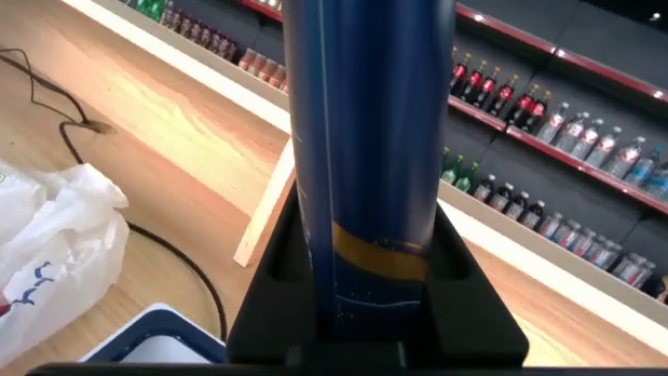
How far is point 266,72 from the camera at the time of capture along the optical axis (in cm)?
200.8

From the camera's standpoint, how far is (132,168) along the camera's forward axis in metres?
0.45

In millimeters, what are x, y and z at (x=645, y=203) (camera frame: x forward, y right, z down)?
(1650, 1460, 73)

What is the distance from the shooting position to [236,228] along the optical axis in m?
0.43

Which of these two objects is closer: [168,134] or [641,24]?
[168,134]

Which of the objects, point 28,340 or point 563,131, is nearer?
point 28,340

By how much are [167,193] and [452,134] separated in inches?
69.78

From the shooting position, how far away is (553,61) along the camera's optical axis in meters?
1.71

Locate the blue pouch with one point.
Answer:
(364, 122)

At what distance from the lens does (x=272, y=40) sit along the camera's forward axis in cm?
215.3

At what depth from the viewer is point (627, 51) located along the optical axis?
165.1 centimetres

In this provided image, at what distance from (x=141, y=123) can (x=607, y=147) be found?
1.95 metres

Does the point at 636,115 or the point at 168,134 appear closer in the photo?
the point at 168,134

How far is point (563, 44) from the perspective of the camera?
1733mm

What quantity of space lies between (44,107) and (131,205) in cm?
24.8

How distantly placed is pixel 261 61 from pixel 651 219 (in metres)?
2.16

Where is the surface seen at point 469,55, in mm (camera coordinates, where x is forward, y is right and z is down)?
(1839, 712, -693)

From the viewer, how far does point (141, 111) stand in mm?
513
